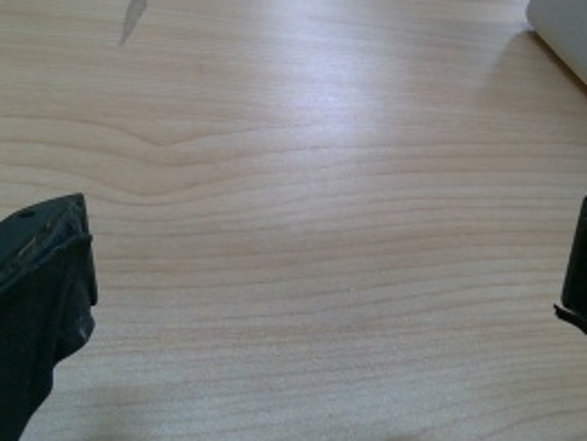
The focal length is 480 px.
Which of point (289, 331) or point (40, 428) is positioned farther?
point (289, 331)

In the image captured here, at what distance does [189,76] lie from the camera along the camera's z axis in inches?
7.90

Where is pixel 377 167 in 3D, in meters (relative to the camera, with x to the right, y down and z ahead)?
(0.031, -0.020, 0.181)

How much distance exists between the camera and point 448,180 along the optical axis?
0.183 m

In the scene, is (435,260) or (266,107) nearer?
(435,260)

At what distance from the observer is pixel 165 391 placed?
114 mm

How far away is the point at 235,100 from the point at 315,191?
5.7cm

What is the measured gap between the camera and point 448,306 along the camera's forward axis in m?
0.144

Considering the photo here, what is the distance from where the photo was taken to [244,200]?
6.27 inches

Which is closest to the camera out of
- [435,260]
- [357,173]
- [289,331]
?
[289,331]

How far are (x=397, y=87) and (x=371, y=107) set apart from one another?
2.4 centimetres

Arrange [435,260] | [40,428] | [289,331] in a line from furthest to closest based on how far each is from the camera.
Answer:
[435,260], [289,331], [40,428]

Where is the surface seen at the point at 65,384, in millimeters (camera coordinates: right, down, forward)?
(-53, 38, 111)

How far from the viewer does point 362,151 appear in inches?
7.32

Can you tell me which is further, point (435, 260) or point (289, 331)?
point (435, 260)

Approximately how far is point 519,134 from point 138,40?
17.5cm

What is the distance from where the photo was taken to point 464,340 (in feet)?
0.451

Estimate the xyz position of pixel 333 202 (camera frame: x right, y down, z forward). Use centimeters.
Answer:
(1.3, -0.6, 16.5)

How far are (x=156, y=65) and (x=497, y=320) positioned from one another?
16.4 centimetres

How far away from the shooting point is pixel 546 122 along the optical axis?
0.221 metres

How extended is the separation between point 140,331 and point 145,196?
4.8 centimetres

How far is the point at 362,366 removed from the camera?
0.417ft
